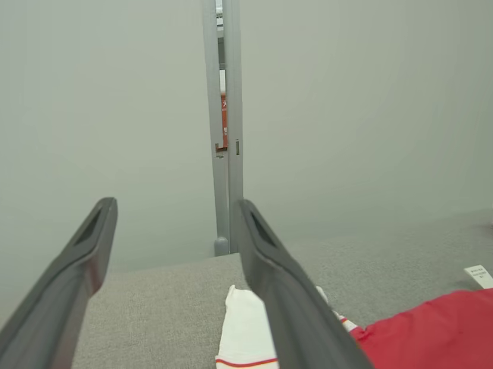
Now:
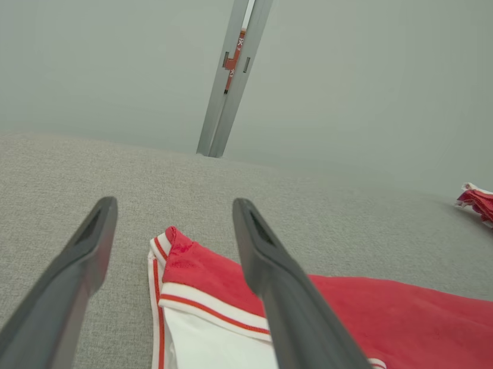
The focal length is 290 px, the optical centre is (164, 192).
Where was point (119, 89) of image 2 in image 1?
[129, 206]
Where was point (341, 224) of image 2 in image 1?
[395, 305]
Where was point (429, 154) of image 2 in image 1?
[441, 164]
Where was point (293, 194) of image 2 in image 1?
[334, 282]
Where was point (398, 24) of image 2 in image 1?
[359, 70]
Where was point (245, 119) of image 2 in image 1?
[252, 193]
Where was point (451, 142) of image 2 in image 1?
[456, 146]
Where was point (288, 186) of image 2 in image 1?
[325, 273]
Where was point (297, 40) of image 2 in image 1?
[274, 114]
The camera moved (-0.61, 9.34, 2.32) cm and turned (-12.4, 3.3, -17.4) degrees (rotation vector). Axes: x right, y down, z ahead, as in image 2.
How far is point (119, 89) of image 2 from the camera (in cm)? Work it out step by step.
In image 1: (129, 206)
Lens distortion: small
With the camera's turn undone = (129, 206) rotated by (12.4, -3.3, 17.4) degrees = (118, 129)
Shift in y = 129 − 89 = 40 px
Pixels from centre = 129 − 192 = -63 px
Depth = (focal length × move down − pixels from centre × move ahead) / shift = (290 × 9.34 − (-63) × 2.32) / 40 = (2708.6 − (-146.16)) / 40 = 2854.76 / 40 = 71.4 cm
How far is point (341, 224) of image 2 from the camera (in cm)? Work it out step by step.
In image 1: (395, 305)
Lens distortion: too large to triangulate
Estimated depth ≈ 35.7 cm
